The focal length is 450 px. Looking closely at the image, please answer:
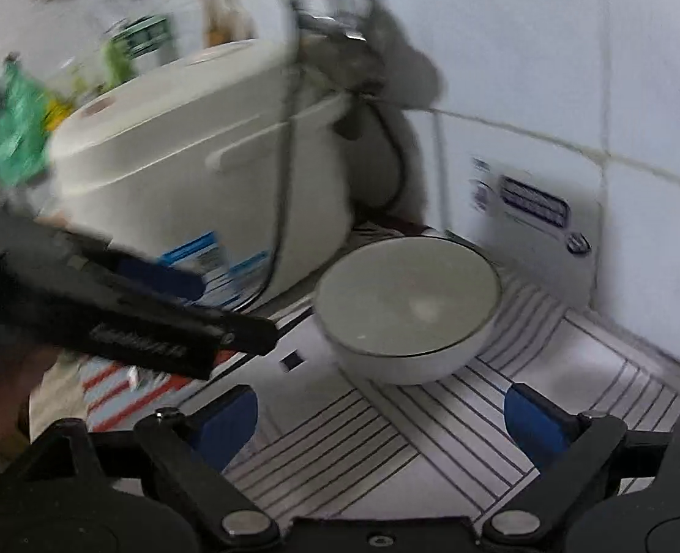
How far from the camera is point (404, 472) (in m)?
0.247

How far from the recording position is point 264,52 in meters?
0.334

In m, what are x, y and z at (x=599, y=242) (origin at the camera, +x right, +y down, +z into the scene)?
(0.172, -0.024, 0.270)

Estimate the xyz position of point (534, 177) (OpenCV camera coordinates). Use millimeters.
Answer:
(135, -71, 295)

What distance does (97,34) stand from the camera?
1.239 metres

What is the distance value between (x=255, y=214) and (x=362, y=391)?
15.3 cm

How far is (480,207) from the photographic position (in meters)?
0.360

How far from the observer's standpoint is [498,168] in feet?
1.053

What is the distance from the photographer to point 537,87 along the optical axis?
0.829 ft

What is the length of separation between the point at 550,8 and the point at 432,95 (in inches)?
5.40

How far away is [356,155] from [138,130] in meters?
0.231

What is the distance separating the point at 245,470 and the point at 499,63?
1.032 ft

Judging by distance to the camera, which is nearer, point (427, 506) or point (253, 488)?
point (427, 506)

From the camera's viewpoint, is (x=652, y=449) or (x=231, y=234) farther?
(x=231, y=234)

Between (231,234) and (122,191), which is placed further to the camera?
(231,234)

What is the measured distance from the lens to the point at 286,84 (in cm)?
32.1

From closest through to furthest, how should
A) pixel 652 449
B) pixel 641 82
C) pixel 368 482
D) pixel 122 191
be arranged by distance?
1. pixel 652 449
2. pixel 641 82
3. pixel 368 482
4. pixel 122 191

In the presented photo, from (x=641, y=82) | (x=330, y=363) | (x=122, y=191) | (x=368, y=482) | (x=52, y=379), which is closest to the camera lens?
(x=641, y=82)

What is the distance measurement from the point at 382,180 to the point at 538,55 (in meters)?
0.226

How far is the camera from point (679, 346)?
240 millimetres

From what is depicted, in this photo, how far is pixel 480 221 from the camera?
0.371 metres

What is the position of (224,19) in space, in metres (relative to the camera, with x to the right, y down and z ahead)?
(-0.168, -0.359, 0.556)

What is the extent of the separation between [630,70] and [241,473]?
334mm
